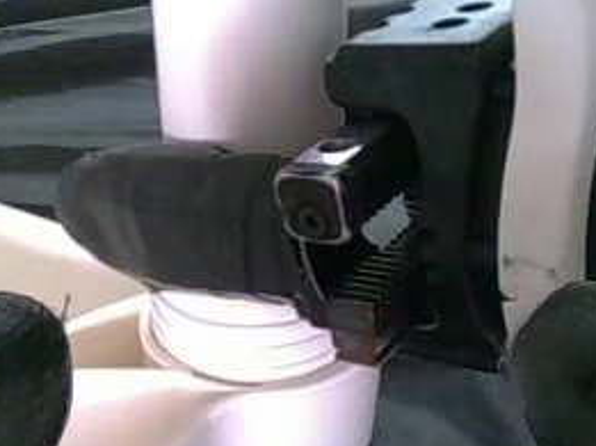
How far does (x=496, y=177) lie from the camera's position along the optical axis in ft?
0.42

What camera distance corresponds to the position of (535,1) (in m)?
0.11

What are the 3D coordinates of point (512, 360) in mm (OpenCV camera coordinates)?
(24, 15, 104)

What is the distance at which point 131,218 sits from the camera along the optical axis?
0.16m

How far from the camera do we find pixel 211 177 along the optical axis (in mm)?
151

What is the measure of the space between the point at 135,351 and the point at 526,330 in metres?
0.11

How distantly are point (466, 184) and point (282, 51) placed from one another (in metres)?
0.05

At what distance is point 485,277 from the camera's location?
13.0 cm

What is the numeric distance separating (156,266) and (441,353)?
5.3 centimetres

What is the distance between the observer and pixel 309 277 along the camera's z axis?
0.14m

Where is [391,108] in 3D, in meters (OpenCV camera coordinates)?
(0.013, -0.016, 0.136)

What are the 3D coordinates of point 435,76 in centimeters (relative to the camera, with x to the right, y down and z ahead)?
(1.8, -2.0, 12.9)

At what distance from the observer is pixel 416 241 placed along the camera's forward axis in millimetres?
138

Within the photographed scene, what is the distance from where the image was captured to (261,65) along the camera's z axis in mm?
158

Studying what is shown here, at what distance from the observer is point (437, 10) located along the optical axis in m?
0.15

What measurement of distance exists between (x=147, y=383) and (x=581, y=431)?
0.349 ft
